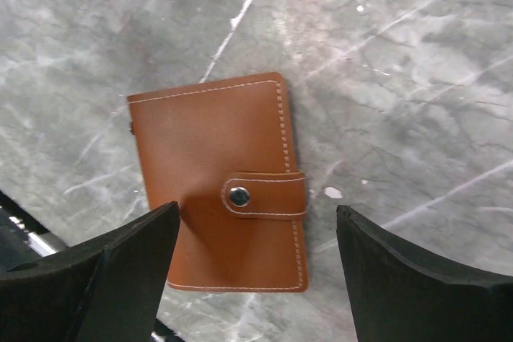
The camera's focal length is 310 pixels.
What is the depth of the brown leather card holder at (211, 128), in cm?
15.1
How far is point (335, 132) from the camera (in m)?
0.145
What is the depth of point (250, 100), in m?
0.136
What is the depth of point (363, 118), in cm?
14.1
